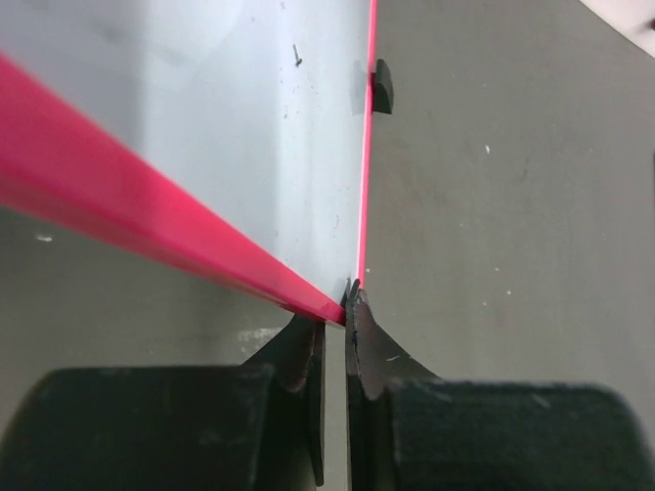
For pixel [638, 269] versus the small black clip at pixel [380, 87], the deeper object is pixel [638, 269].
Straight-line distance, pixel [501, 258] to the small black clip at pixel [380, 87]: 6 inches.
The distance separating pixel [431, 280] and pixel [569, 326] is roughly 7 inches.
